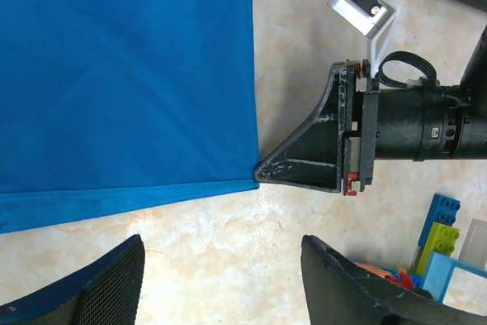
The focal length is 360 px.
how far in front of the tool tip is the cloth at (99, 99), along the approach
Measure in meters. Roughly 0.171 m.
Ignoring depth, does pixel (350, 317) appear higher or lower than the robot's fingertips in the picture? Pixel (350, 317) is lower in the picture.
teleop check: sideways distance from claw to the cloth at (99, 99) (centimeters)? Looks like 10.3 cm left.
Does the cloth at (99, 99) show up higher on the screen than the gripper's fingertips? Yes.
